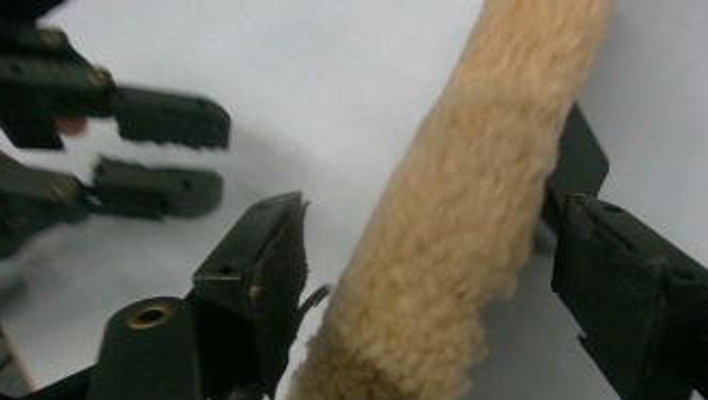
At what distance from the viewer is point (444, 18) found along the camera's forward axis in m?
0.289

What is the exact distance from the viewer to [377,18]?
0.304 metres

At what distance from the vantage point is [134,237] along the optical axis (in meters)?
0.266

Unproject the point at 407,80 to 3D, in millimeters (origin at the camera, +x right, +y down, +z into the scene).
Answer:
(32, -69, 271)

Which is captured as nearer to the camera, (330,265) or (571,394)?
(571,394)

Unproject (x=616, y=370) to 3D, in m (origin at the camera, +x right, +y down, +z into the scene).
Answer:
(0.043, 0.028, 0.074)

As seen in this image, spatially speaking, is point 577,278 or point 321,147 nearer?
point 577,278

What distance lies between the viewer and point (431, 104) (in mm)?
258

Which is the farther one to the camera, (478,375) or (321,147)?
(321,147)

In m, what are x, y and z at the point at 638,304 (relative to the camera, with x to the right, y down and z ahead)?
(0.044, 0.016, 0.070)

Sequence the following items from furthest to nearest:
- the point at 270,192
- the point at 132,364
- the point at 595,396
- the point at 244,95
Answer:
the point at 244,95
the point at 270,192
the point at 595,396
the point at 132,364

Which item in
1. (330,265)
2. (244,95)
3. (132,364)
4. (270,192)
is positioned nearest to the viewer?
(132,364)

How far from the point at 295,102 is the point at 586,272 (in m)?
0.228

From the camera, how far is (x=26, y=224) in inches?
6.03

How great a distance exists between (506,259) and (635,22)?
23.6cm

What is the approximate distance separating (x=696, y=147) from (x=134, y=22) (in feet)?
1.257

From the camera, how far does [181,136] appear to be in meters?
0.185

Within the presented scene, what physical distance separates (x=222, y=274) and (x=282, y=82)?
0.791 ft

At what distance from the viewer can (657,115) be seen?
21.9 cm

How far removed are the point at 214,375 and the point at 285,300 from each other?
17 millimetres

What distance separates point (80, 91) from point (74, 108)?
14mm

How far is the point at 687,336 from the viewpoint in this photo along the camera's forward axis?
65 millimetres

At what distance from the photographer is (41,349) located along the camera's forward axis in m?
0.245
